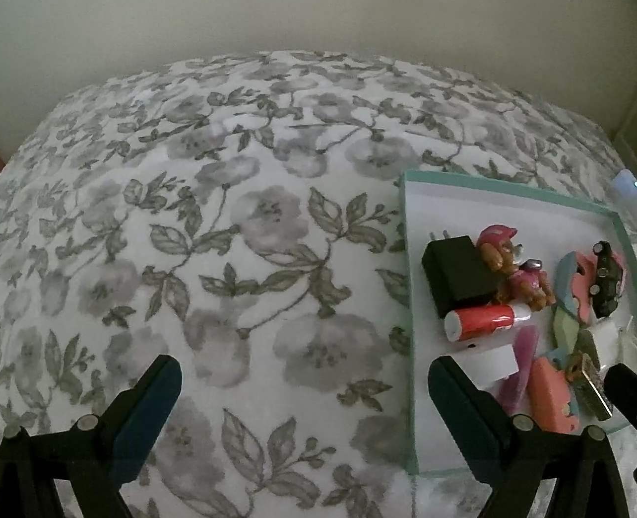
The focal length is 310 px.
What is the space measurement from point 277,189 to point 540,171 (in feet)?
1.039

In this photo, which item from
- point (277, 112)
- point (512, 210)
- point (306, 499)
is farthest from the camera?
point (277, 112)

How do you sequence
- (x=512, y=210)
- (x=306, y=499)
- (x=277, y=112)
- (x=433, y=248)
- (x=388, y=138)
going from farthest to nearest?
(x=277, y=112), (x=388, y=138), (x=512, y=210), (x=433, y=248), (x=306, y=499)

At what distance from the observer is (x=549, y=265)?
0.227 m

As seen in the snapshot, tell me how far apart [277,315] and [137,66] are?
67.3 centimetres

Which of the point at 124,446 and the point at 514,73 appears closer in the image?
the point at 124,446

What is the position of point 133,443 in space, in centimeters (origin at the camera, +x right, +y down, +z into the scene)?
(-5.3, 5.2, 6.4)

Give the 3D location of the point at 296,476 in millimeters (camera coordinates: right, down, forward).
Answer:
(-12, 138, 159)

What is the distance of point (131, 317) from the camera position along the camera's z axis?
216 millimetres

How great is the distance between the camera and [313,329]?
0.212 metres

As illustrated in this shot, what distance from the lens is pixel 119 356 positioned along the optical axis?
0.199 metres

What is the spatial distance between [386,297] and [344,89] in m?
0.298

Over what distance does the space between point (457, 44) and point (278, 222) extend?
484 millimetres

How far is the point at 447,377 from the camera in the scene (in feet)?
0.310

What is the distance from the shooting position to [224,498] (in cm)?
14.9

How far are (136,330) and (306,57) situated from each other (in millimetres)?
469

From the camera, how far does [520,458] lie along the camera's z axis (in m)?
0.051

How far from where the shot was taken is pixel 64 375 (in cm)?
18.6

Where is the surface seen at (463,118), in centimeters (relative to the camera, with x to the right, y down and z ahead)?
(19.0, -18.4, 33.6)

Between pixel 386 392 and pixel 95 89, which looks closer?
pixel 386 392

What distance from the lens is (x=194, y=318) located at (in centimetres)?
21.6

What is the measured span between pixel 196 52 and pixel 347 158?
1.508ft
